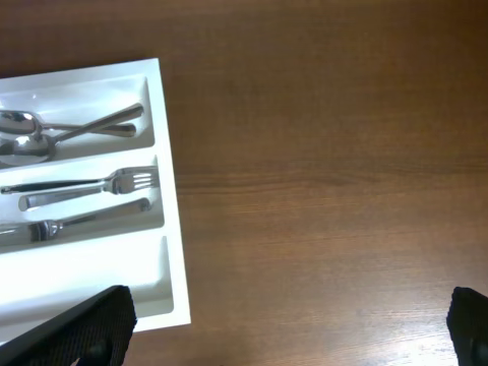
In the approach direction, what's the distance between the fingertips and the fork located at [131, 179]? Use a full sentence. The remaining forward travel before the fingers are even with the fork located at [131, 179] is 13.1 in.
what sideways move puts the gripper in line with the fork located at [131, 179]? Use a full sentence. The off-center distance of the fork located at [131, 179] from the gripper centerline is 8.4 in to the left.
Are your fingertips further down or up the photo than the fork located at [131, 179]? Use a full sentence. In the photo, the fingertips appear further down.
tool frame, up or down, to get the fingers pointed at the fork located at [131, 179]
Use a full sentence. In gripper coordinates, pointing straight at the fork located at [131, 179] requires the gripper to move down.
